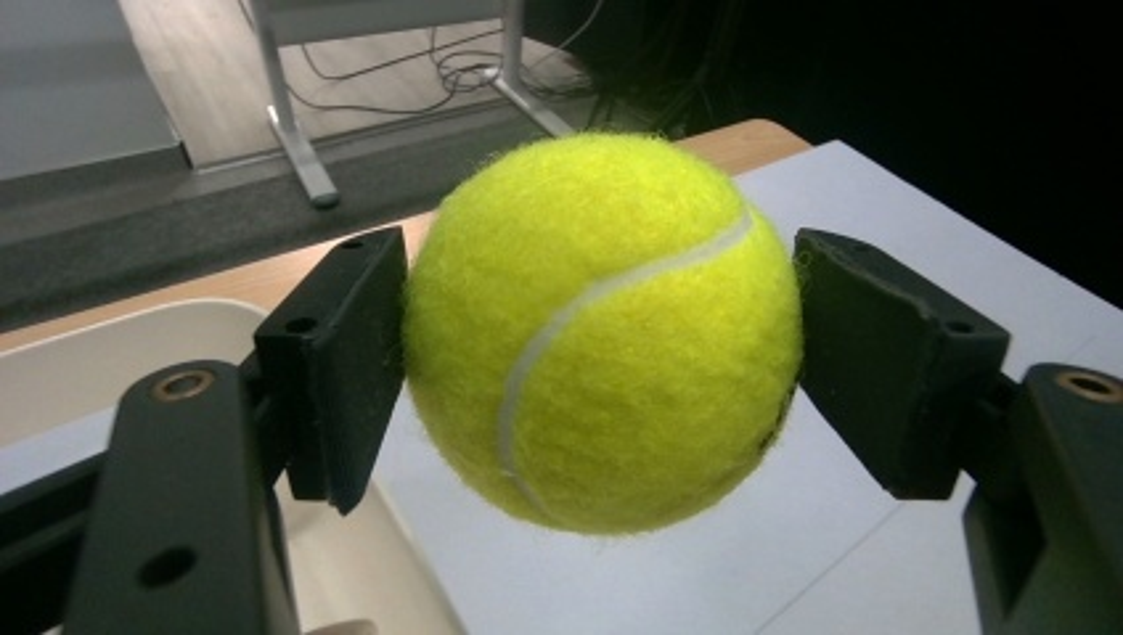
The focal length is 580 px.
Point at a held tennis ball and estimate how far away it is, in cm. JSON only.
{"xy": [602, 329], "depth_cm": 7.9}
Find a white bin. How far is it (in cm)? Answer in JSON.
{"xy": [94, 358], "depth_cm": 18.9}
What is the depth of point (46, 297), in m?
1.18
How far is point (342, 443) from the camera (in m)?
0.08
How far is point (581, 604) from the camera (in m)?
0.28
